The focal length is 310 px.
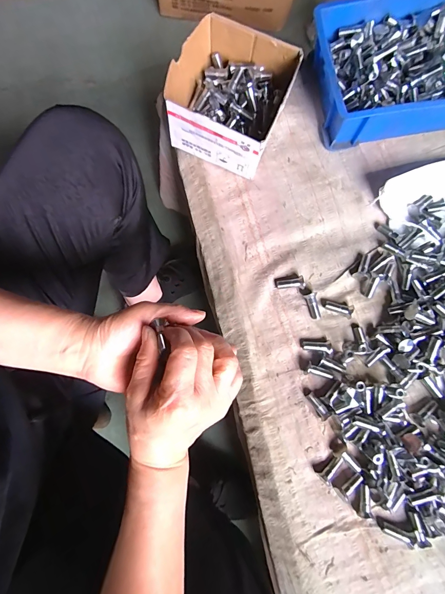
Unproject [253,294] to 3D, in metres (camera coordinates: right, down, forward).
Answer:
(0.041, -0.003, 0.412)

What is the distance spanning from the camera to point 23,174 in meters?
0.333

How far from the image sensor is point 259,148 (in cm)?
37.3

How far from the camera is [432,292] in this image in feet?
1.328

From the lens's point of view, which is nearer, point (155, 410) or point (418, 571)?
point (155, 410)

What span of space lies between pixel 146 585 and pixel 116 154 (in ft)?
1.299

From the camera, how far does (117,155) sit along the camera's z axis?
1.150 feet

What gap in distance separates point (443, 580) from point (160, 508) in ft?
1.234

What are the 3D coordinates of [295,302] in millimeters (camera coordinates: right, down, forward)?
(98, 7, 416)

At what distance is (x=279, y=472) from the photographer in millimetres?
380

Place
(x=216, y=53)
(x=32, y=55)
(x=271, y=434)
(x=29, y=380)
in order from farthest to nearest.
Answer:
(x=32, y=55) → (x=216, y=53) → (x=271, y=434) → (x=29, y=380)

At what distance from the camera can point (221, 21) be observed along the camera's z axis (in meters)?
0.398

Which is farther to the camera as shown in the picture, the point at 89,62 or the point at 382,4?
the point at 89,62

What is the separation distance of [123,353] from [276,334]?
21.0 centimetres

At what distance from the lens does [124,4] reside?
875 mm

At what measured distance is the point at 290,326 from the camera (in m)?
0.412

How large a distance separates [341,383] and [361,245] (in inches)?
7.62

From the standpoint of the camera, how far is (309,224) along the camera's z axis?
17.37 inches

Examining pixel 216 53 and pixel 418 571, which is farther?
pixel 216 53

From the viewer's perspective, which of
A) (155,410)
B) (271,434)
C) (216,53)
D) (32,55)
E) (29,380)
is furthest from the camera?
(32,55)

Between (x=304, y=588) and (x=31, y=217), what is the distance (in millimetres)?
528

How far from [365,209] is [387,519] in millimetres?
401

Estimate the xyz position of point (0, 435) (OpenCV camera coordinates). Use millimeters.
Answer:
(-181, 113, 250)
